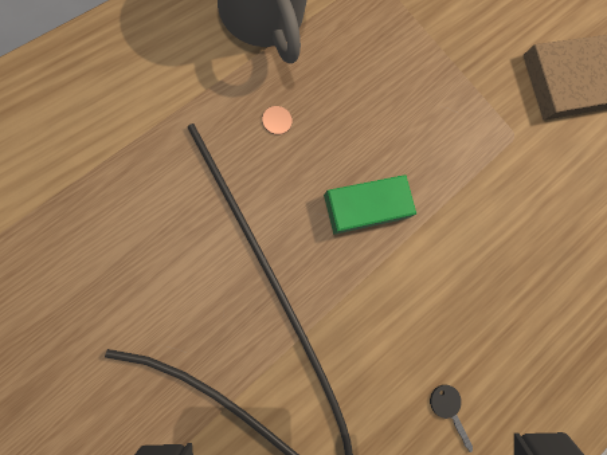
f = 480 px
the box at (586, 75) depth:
43 cm
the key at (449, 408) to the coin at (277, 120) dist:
27 cm
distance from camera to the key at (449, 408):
38 cm
